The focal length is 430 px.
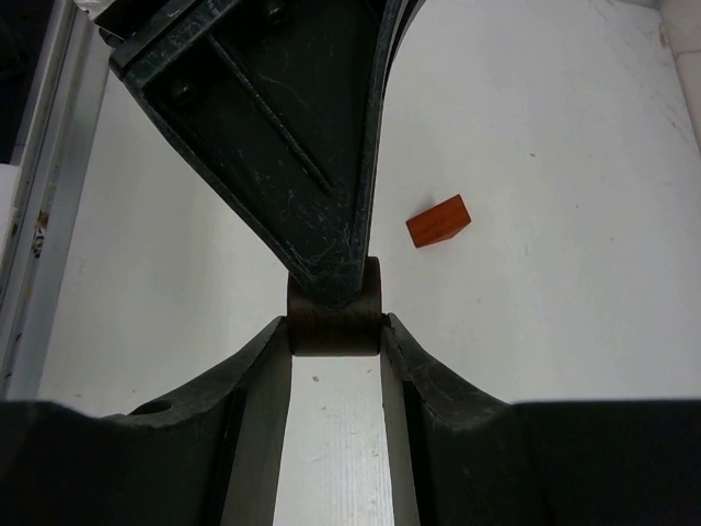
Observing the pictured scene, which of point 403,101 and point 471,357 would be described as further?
point 403,101

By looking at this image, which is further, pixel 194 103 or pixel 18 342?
pixel 18 342

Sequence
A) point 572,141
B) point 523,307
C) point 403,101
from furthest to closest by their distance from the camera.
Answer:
point 572,141
point 403,101
point 523,307

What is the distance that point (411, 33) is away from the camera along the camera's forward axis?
500mm

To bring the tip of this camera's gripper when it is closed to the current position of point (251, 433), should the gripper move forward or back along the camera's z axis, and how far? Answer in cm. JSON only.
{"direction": "back", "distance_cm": 6.1}

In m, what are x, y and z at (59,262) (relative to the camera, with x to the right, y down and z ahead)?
(-0.239, -0.003, 0.350)

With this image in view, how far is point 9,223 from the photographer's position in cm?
34.2

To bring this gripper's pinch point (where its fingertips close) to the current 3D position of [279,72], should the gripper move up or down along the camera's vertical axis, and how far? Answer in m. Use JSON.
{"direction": "up", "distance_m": 0.067}

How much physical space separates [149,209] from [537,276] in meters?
0.373

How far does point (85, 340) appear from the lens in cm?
33.1

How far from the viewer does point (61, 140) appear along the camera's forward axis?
381mm

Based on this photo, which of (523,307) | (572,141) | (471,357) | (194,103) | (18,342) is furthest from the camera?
(572,141)

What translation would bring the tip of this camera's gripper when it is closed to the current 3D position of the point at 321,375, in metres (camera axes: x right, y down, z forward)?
(-0.021, 0.072, 0.212)

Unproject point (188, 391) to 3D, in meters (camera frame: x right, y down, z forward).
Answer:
(-0.032, 0.024, 0.083)

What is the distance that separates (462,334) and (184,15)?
355 mm

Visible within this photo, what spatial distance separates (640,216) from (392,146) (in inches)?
11.85

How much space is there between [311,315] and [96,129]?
14.10 inches

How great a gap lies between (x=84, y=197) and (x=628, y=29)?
0.705m

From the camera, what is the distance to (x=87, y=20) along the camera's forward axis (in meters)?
0.425

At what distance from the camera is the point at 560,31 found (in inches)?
22.05

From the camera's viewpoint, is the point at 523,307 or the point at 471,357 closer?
the point at 471,357

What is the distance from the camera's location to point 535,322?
42.1cm

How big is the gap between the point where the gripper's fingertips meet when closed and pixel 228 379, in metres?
0.063

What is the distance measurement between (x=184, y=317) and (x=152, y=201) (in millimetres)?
107

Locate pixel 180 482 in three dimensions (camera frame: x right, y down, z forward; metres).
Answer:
(-0.023, 0.029, 0.057)

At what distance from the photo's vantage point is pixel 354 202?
11.7 centimetres

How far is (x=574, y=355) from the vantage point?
41.9cm
